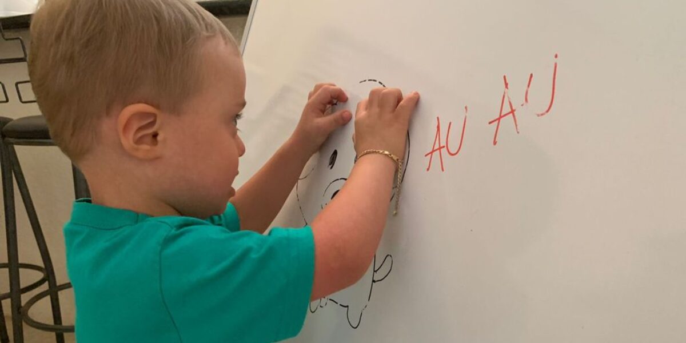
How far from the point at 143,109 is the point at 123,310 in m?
0.17

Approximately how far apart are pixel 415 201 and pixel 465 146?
0.25 feet

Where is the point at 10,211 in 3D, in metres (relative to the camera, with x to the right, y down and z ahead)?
(-0.80, 0.10, 1.33)

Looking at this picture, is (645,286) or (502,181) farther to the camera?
(502,181)

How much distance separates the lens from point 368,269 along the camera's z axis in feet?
1.77

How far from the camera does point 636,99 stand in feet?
1.08

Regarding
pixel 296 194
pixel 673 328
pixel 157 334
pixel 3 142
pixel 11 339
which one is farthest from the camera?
pixel 11 339

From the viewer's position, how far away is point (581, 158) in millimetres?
354

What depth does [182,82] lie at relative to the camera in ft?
1.63

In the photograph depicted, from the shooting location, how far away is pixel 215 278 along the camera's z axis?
45 centimetres

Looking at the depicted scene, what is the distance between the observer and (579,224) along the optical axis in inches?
13.8

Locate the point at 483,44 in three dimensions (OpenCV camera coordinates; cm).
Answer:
(11, -10, 44)

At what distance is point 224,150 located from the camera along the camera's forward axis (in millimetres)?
538

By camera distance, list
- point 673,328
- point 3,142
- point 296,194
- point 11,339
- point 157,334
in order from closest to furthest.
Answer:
point 673,328, point 157,334, point 296,194, point 3,142, point 11,339

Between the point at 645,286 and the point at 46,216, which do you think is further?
the point at 46,216

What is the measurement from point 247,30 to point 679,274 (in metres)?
0.79

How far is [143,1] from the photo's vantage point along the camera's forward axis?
0.50 m

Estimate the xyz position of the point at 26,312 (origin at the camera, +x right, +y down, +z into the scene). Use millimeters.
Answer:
(-762, 340, 1335)

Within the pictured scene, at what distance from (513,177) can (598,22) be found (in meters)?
0.12

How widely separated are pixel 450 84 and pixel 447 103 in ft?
0.05

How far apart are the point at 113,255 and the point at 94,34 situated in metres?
0.19

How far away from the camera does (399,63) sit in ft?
1.78

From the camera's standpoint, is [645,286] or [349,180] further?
[349,180]
